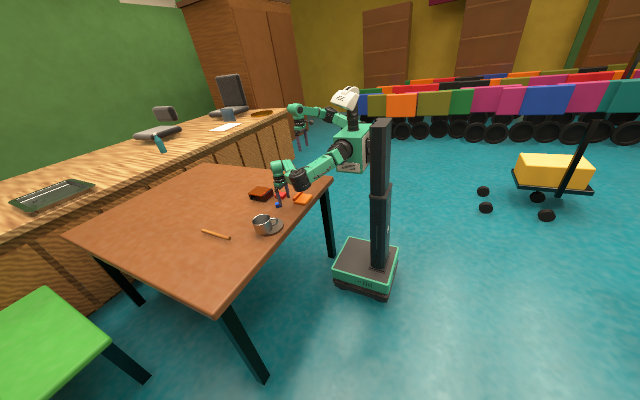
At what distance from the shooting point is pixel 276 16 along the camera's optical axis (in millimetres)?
4277

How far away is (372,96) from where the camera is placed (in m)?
4.33

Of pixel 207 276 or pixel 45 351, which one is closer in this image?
pixel 207 276

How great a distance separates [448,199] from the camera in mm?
2691

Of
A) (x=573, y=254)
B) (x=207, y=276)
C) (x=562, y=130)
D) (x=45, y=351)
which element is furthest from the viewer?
(x=562, y=130)

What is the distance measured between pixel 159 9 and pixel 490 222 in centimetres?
711.9

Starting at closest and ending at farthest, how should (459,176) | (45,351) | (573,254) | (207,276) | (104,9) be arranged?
(207,276)
(45,351)
(573,254)
(459,176)
(104,9)

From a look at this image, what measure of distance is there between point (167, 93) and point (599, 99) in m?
7.65

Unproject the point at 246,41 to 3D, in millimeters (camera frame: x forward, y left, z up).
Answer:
(3747, 1204, 2596)

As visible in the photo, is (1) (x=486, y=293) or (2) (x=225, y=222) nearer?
(2) (x=225, y=222)

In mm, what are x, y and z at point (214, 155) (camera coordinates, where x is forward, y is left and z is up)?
(2772, 1279, 539)

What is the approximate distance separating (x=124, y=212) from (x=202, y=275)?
1.11 m

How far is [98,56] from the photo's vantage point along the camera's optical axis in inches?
161.91

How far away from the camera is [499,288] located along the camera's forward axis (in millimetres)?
1693

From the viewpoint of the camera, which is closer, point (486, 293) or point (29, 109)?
point (486, 293)

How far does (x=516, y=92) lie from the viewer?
3.40 m

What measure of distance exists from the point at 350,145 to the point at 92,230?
177.7 centimetres

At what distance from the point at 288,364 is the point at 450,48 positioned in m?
6.86

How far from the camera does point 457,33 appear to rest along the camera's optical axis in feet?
16.99

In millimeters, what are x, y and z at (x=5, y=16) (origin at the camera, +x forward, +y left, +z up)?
(3214, 4420, 2579)

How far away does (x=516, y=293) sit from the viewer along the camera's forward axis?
5.398 feet

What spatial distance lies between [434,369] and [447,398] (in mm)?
134

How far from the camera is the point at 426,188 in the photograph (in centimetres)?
294.8
